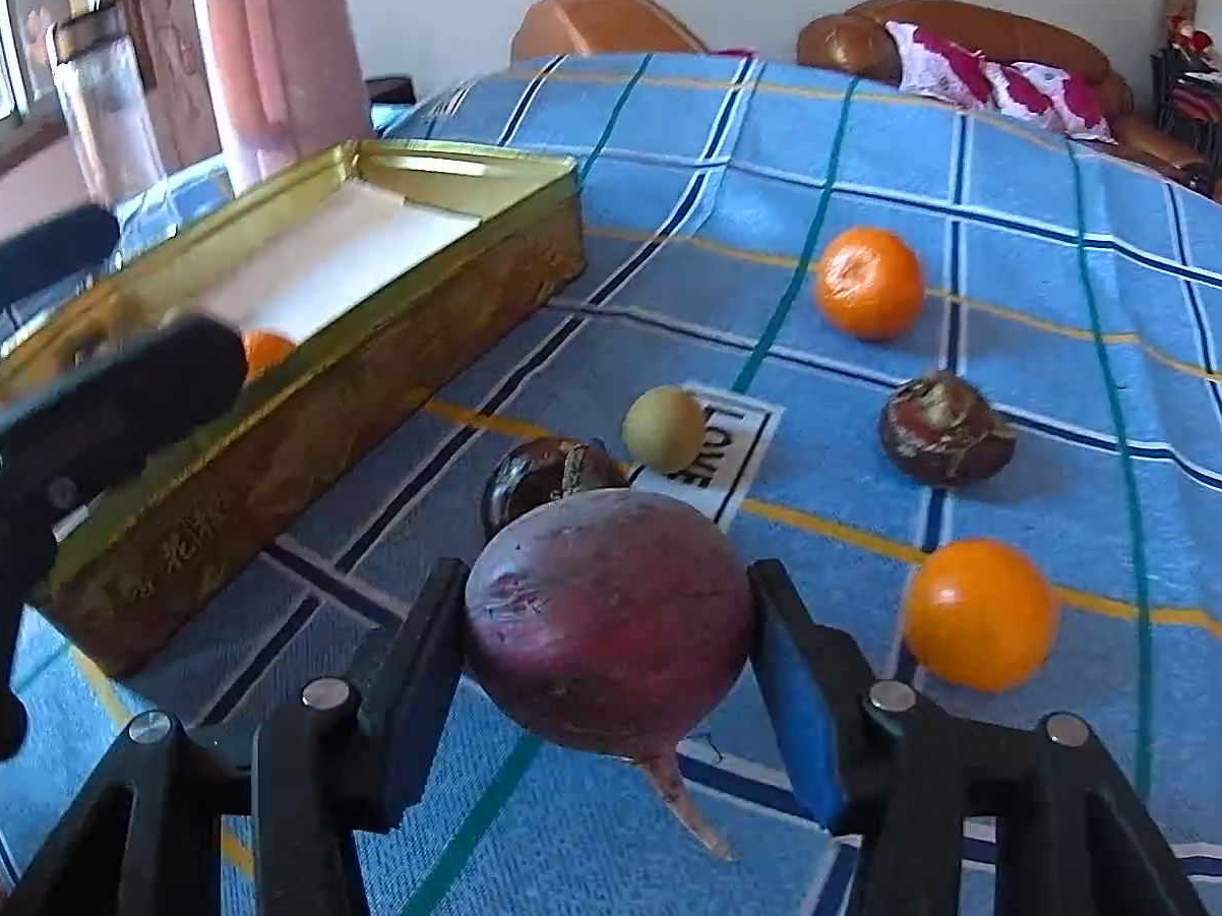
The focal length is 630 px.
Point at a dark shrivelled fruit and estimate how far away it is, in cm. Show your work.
Location: (542, 475)
Edges: (481, 500), (608, 452)
Size in pixels = √((608 − 481)² + (500 − 452)²) = 136 px
True size ≈ 3.6 cm
Distance from the camera = focal length × true size / size in pixels = 630 × 3.6 / 136 = 16.7 cm
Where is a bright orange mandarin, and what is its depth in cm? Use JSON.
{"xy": [981, 612], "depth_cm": 11.6}
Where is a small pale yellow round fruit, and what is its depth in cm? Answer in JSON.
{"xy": [664, 429], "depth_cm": 18.5}
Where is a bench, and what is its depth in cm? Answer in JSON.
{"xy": [1038, 474], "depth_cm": 17.7}
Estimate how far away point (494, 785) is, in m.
0.122
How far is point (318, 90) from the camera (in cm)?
40.5
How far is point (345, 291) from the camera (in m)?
0.290
